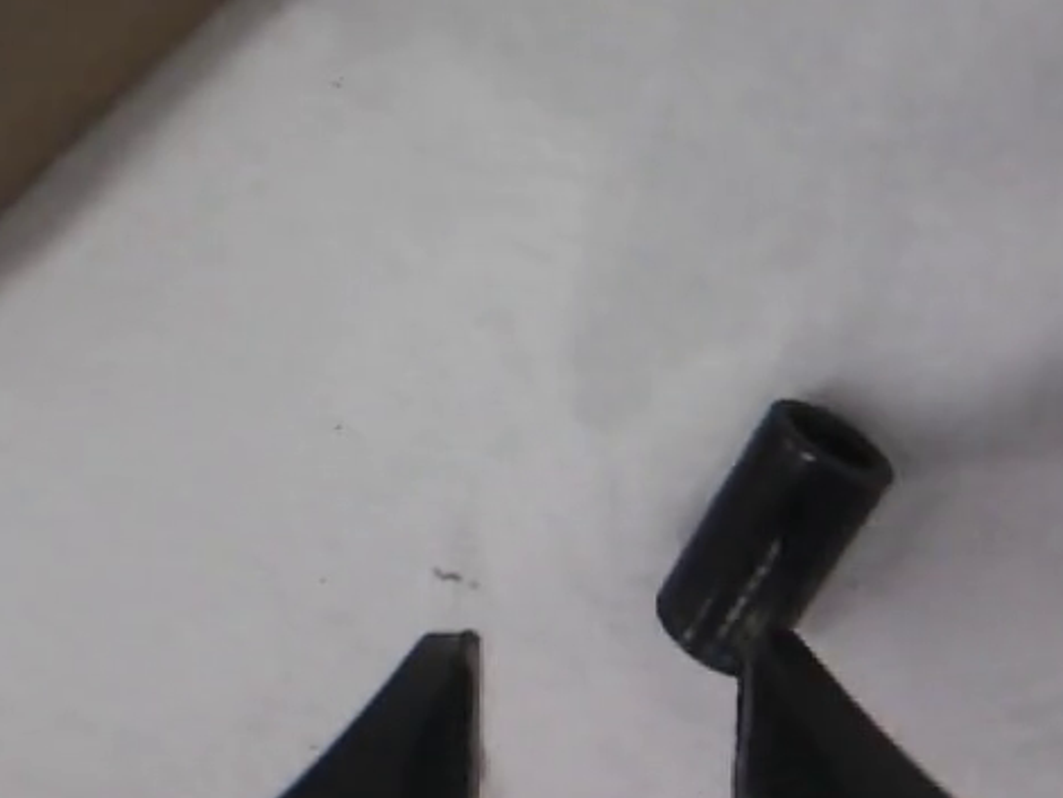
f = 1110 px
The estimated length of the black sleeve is 3.7 centimeters.
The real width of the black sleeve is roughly 1.8 centimeters.
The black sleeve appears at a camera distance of 13.9 centimeters.
